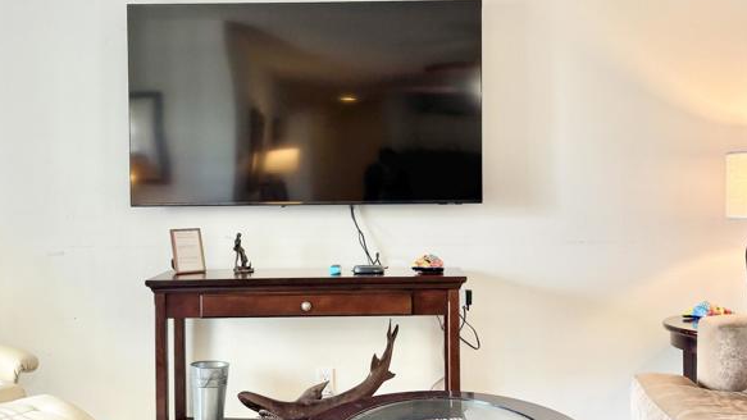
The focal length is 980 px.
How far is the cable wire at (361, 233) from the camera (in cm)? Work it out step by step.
Edge pixels: (350, 205), (376, 265)
True size: about 26.4 cm
Size in pixels = sqrt((376 - 350)^2 + (265 - 205)^2) = 65 px
Distance from the camera = focal length * true size / size in pixels = 980 * 26.4 / 65 = 398.0 cm
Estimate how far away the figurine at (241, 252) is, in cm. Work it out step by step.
Edge pixels: (235, 233), (249, 274)
True size: about 17.2 cm
Size in pixels = sqrt((249 - 235)^2 + (274 - 233)^2) = 43 px
Distance from the camera = focal length * true size / size in pixels = 980 * 17.2 / 43 = 392.0 cm
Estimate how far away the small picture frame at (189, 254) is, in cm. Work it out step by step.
Edge pixels: (187, 228), (187, 275)
True size: about 18.7 cm
Size in pixels = 275 - 228 = 47 px
Distance from the camera = focal length * true size / size in pixels = 980 * 18.7 / 47 = 389.9 cm
